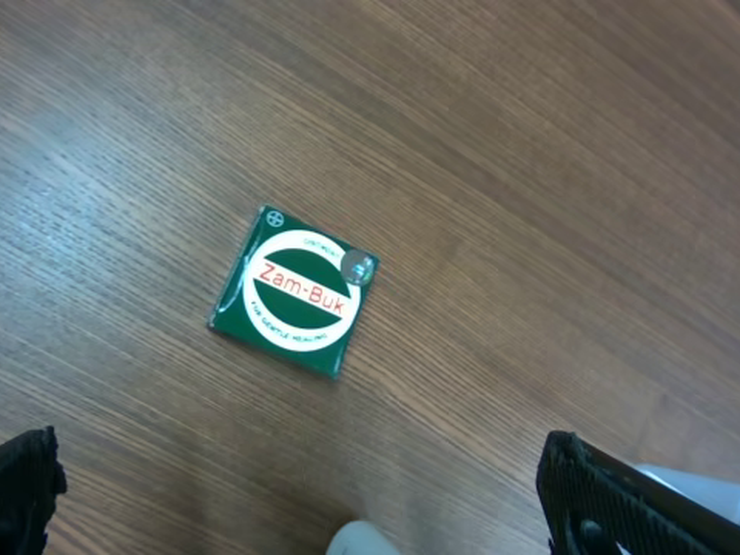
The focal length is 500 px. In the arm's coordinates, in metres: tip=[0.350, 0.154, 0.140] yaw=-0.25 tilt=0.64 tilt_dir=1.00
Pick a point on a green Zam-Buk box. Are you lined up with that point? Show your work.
Green Zam-Buk box: pixel (295, 292)
Going straight down, the gripper lands at: (226, 392)
Gap right in the picture: about 0.027 m
Gap up in the picture: about 0.047 m
Picture right, in the arm's axes = (cos(yaw), sin(yaw)) = (cos(-0.25), sin(-0.25)) = (0.969, -0.247)
Picture up, in the arm's axes = (-sin(yaw), cos(yaw)) = (0.247, 0.969)
Move = gap right * picture right + gap up * picture up = 0.027 * (0.969, -0.247) + 0.047 * (0.247, 0.969) = (0.038, 0.039) m
New position = tip + move = (0.350, 0.154) + (0.038, 0.039) = (0.388, 0.193) m
Length of the move = sqrt(0.038^2 + 0.039^2) = 0.054 m
Lined up (within 0.02 m)? 0.054 >= 0.02, so no
